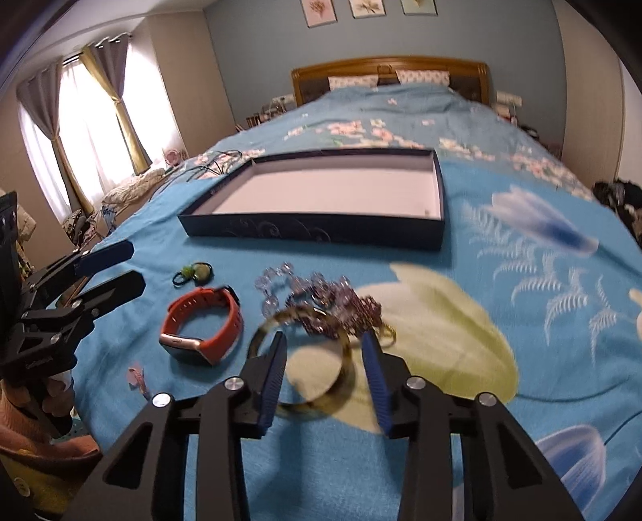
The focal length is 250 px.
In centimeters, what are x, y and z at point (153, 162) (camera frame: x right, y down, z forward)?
(-181.8, -123.7, 197.0)

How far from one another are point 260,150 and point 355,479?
1.102 m

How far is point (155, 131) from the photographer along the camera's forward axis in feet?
5.938

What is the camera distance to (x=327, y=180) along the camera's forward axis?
317mm

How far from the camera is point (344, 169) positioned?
0.335 m

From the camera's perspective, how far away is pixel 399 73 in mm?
1425

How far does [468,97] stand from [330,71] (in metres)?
1.228

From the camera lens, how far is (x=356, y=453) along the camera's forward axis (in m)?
0.098

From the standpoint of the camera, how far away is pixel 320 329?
153 mm

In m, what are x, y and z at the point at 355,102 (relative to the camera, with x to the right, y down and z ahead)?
(0.211, -1.107, 1.264)

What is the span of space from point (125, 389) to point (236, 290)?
0.135 metres

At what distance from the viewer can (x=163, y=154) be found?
205.4 centimetres

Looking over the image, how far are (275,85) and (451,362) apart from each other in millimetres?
2852

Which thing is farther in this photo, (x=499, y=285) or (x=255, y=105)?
(x=255, y=105)

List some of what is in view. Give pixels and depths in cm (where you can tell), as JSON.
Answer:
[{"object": "pink hair tie", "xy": [136, 377]}, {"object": "mottled bangle", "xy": [263, 330]}, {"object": "wooden headboard", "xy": [389, 67]}, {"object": "red watch band", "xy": [209, 320]}, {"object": "shallow dark blue box", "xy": [316, 232], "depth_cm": 21.5}, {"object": "green hair tie", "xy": [197, 273]}]

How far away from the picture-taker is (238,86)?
6.831ft

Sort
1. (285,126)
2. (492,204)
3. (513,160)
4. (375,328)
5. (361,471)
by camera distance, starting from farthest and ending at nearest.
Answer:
(285,126) > (513,160) > (492,204) > (375,328) > (361,471)

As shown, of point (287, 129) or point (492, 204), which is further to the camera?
point (287, 129)
